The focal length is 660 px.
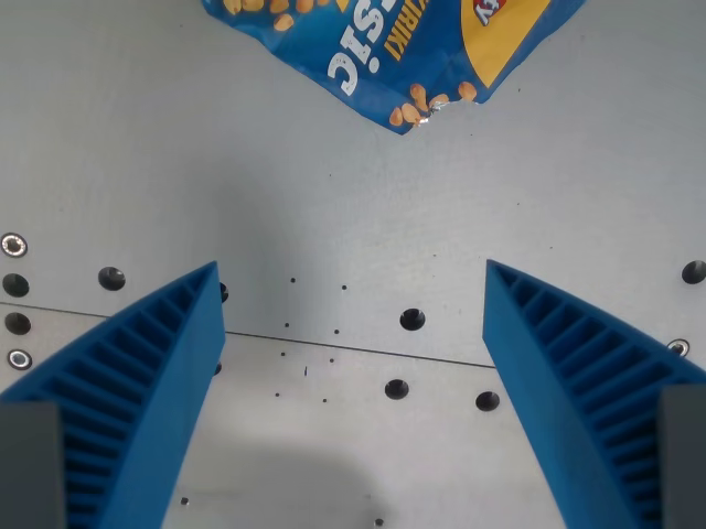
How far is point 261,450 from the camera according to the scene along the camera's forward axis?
52.5 cm

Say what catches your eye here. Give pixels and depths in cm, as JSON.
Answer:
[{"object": "blue snack bag", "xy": [375, 44], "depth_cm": 38.0}, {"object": "grey metal table", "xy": [331, 198], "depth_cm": 43.9}]

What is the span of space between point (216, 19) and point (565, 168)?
0.766 ft

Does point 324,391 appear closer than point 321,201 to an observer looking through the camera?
No

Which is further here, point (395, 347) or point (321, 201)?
point (395, 347)

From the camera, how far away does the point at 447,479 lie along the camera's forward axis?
541 mm

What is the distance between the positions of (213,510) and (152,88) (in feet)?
1.117

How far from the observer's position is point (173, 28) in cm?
39.2

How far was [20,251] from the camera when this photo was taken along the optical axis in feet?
1.484

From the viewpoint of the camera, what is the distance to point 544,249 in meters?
0.456

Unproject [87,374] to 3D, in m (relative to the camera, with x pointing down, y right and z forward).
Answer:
(0.017, -0.044, 0.110)

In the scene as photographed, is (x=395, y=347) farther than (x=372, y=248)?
Yes

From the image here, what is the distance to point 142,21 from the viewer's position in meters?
0.391

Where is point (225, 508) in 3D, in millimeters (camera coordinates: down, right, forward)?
(195, -108, 551)

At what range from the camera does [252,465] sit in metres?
0.532

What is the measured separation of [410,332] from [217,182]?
0.565 feet

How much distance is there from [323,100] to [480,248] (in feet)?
0.474

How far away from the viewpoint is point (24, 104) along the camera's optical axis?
1.345 ft
